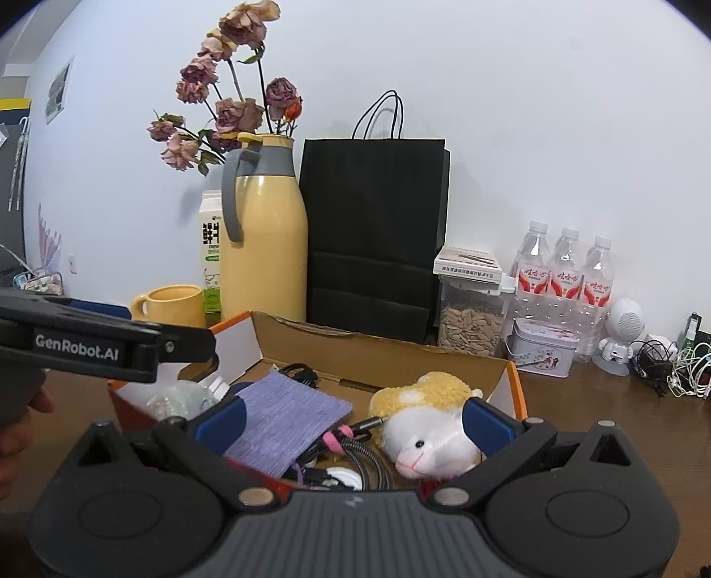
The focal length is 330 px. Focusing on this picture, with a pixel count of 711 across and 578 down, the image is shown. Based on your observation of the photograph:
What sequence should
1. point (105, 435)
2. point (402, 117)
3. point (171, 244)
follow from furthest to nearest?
1. point (171, 244)
2. point (402, 117)
3. point (105, 435)

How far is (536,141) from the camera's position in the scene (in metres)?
0.492

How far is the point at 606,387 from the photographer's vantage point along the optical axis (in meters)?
0.404

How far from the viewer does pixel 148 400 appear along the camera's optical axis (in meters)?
0.248

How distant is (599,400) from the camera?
0.367 m

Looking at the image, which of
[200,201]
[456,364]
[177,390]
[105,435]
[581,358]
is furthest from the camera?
[200,201]

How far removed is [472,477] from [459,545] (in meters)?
0.022

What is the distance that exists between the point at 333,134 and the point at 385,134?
0.107 meters

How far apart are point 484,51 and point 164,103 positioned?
34.25 inches

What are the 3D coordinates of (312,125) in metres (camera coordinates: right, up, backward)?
(-0.090, 0.345, -0.635)

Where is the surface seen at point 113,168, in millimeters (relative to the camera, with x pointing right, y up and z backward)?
(-858, 456, -905)

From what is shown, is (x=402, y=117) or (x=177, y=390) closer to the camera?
(x=177, y=390)

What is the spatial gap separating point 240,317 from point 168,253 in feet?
2.093

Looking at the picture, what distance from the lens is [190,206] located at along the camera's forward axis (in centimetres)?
80.3

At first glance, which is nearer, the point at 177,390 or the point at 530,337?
the point at 177,390

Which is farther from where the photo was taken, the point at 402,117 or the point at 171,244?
the point at 171,244

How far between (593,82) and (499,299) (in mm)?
479

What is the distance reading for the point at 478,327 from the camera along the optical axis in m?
0.473

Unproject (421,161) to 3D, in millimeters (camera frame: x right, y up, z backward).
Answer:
(98, 192, -468)

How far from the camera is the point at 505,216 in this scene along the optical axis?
547 mm

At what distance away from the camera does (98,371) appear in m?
0.099

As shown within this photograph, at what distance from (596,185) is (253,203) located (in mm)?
576

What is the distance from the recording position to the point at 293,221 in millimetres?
460
